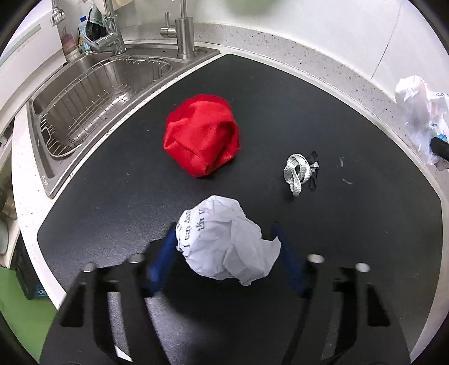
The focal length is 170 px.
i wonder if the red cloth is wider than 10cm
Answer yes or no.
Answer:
No.
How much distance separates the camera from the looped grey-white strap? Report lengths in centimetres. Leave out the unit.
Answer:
14.2
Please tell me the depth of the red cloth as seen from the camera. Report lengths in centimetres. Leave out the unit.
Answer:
11.9
